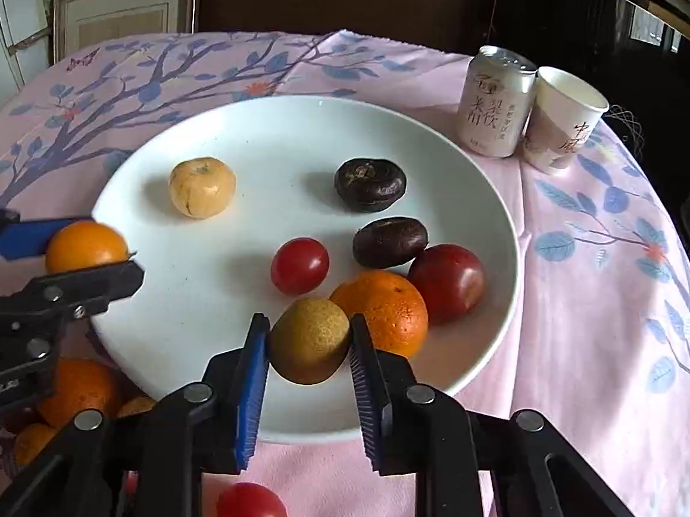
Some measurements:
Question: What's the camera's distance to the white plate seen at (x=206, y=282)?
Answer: Seen from the camera, the white plate seen at (x=206, y=282) lies at a depth of 204 millimeters.

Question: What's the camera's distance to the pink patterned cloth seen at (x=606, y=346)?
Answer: Seen from the camera, the pink patterned cloth seen at (x=606, y=346) lies at a depth of 168 millimeters.

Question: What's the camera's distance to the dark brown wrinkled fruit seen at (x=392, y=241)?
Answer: Seen from the camera, the dark brown wrinkled fruit seen at (x=392, y=241) lies at a depth of 190 millimeters.

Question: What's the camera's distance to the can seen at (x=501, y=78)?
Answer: Seen from the camera, the can seen at (x=501, y=78) lies at a depth of 250 millimeters.

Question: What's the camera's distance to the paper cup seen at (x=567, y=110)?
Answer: Seen from the camera, the paper cup seen at (x=567, y=110) lies at a depth of 235 millimeters.

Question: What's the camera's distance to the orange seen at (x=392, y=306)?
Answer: Seen from the camera, the orange seen at (x=392, y=306) lies at a depth of 149 millimeters.

